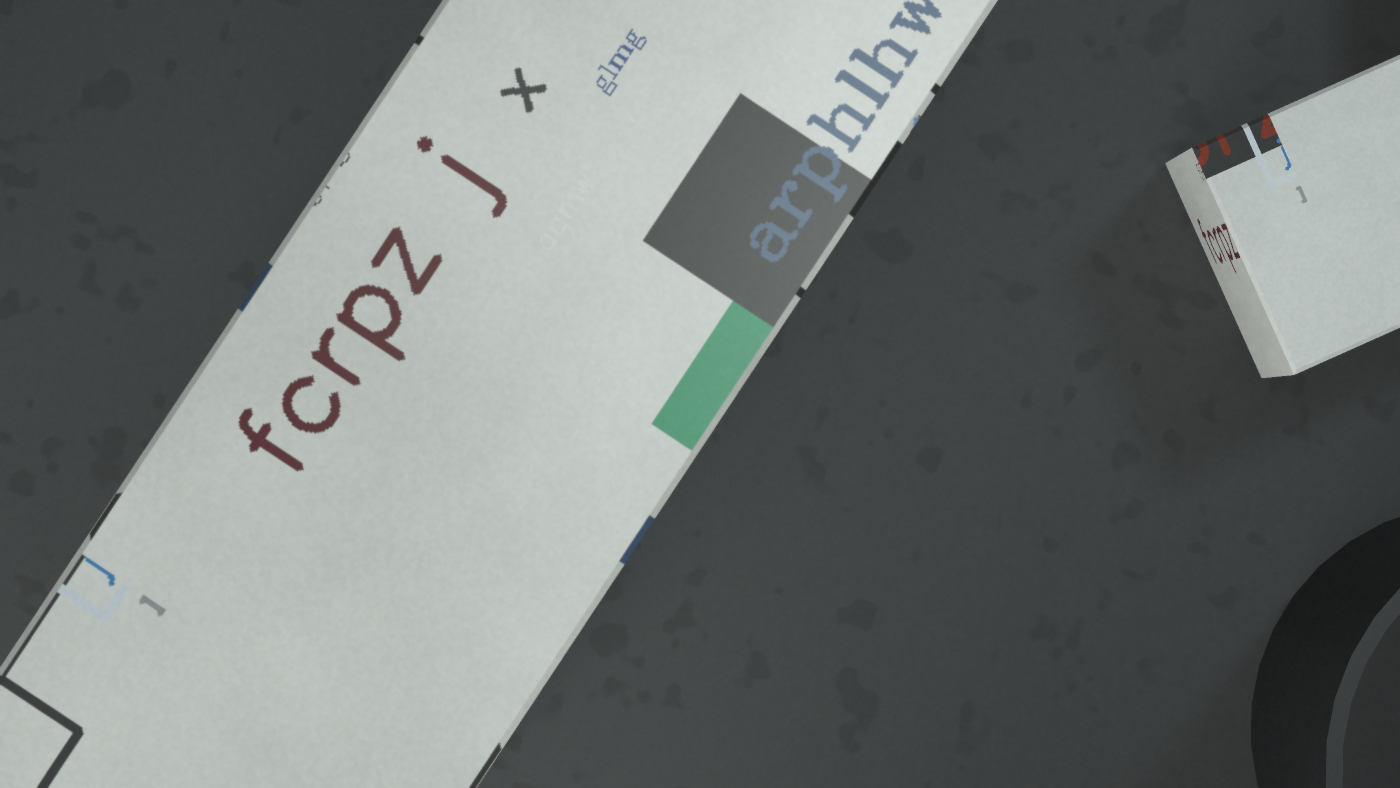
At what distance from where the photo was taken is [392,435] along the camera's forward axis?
0.440m

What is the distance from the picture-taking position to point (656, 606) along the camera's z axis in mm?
728

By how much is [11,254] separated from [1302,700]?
0.272m

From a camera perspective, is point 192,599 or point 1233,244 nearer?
point 192,599

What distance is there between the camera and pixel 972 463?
0.728 meters

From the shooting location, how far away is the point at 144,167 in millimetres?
729

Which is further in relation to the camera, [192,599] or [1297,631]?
[1297,631]

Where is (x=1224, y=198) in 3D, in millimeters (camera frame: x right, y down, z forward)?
(100, -37, 687)

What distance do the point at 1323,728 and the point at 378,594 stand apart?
258 millimetres

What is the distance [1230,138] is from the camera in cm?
68.8

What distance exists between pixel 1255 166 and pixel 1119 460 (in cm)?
7.3

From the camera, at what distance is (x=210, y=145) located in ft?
2.393

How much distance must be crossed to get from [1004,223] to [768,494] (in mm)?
73

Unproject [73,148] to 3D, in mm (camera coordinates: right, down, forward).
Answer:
(-127, -50, 729)

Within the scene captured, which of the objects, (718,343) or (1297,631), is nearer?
(718,343)

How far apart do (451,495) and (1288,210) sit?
29.0cm

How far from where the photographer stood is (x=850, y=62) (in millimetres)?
440

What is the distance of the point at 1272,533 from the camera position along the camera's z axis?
728mm

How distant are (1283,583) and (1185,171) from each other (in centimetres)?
8.8

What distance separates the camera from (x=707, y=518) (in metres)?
0.728

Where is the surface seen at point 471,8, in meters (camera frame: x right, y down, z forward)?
(-0.028, -0.047, 0.440)
